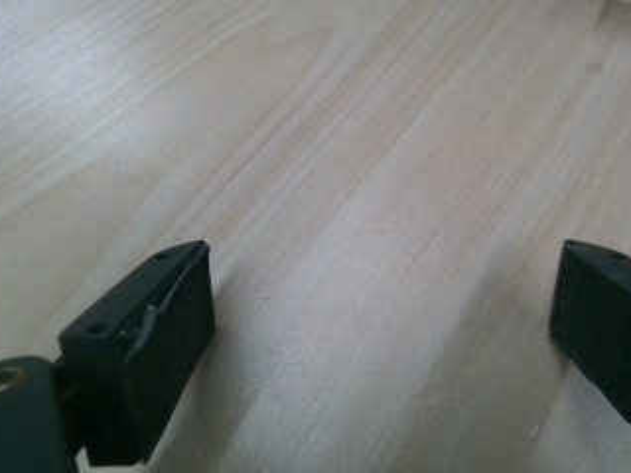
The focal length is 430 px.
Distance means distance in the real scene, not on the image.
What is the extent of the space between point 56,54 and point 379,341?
0.154 m

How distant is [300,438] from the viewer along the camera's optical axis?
96mm

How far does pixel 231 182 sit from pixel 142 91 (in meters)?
0.051

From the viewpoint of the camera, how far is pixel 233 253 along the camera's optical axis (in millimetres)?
119

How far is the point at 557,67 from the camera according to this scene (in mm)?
146

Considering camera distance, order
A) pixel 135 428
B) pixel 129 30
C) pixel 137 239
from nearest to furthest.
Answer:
pixel 135 428, pixel 137 239, pixel 129 30

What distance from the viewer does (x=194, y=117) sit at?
143mm

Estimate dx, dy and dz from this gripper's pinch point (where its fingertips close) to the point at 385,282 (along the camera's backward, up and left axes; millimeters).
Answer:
(0, -5, -2)

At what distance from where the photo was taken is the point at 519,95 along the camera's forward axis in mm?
140

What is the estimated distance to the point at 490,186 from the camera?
12.4 centimetres

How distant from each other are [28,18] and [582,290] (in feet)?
0.683

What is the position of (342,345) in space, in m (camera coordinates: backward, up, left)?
(-0.106, -0.027, -0.007)

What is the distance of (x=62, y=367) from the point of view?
6.4cm

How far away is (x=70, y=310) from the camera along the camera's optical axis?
0.370 feet

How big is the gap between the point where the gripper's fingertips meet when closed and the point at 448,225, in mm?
25

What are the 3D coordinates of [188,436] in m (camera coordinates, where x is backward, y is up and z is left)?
(-0.098, -0.045, 0.029)

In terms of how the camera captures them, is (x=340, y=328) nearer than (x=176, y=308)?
No

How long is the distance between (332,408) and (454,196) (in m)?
0.068

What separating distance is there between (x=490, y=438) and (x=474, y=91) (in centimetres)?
10.8

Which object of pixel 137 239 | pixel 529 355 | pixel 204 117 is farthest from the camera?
pixel 204 117

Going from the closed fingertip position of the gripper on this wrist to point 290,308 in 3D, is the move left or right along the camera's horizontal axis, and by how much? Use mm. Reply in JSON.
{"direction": "left", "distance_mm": 23}

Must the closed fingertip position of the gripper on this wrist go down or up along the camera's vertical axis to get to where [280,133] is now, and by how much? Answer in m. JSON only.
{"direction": "up", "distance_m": 0.041}

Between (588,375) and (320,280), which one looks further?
(320,280)

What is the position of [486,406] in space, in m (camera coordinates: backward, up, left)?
(-0.097, -0.040, -0.040)

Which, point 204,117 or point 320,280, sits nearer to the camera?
point 320,280

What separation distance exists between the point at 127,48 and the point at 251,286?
4.23 inches

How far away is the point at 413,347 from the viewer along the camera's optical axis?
104 mm
